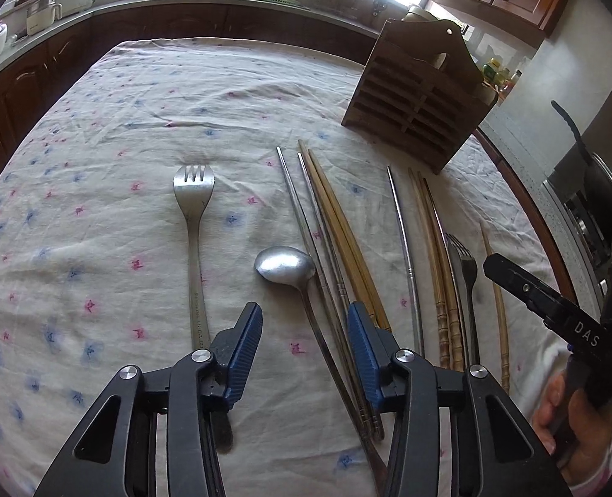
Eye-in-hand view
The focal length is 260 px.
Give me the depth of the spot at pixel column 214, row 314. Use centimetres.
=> About 12.6 centimetres.
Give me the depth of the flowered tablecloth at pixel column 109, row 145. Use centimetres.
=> About 15.7 centimetres.
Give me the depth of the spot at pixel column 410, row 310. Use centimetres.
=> About 16.6 centimetres.
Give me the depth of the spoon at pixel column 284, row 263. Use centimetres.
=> About 14.9 centimetres.
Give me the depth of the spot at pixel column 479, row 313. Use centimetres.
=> About 18.6 centimetres.
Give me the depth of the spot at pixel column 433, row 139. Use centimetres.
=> About 25.5 centimetres.
